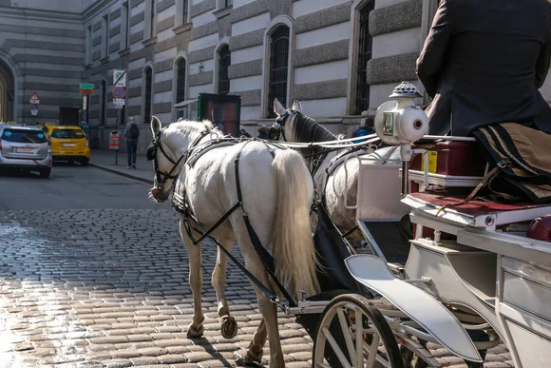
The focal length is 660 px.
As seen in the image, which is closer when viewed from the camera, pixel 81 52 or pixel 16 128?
pixel 16 128

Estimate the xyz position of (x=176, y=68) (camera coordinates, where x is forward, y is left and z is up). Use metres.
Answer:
(27.45, 4.12, 4.77)

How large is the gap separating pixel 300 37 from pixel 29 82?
28659 mm

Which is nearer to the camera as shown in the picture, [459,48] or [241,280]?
[459,48]

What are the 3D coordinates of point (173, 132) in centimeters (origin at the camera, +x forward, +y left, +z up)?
(640, 99, 50)

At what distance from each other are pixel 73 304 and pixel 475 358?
4553 mm

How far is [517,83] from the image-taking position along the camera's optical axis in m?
3.76

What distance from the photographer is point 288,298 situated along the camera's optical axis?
4.23m

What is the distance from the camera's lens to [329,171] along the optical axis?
6115 millimetres

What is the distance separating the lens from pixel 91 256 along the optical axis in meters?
8.76

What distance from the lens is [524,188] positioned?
3175mm

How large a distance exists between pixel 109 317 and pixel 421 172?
3.48 metres

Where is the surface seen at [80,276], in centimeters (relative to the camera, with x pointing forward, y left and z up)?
(760, 224, -106)

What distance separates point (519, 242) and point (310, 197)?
1.96m

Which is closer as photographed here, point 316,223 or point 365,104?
point 316,223

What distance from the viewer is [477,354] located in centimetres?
289

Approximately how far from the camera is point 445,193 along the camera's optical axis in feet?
11.8

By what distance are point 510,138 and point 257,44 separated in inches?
664

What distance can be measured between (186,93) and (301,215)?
72.7 feet

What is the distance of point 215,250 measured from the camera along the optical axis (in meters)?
9.54

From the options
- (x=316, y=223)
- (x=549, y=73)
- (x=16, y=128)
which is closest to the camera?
(x=316, y=223)

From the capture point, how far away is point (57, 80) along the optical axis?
4187 centimetres

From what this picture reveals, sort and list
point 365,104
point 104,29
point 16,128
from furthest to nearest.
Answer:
point 104,29 > point 16,128 > point 365,104
